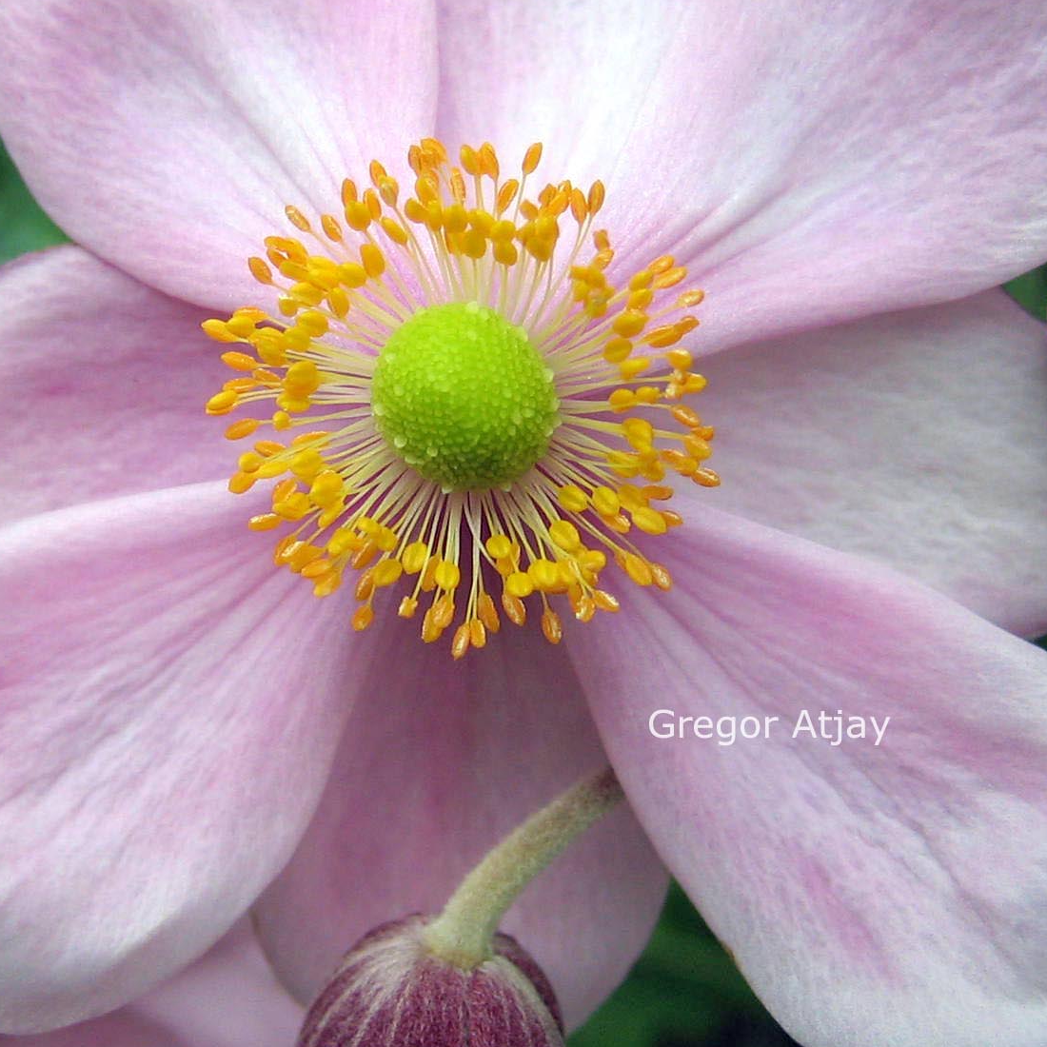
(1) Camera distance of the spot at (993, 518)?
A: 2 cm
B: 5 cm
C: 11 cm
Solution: C
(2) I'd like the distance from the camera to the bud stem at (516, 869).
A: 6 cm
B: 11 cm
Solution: B
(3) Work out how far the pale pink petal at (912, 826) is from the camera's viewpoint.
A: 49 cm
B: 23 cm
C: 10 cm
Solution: C
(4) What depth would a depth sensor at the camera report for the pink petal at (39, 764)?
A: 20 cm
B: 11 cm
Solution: B
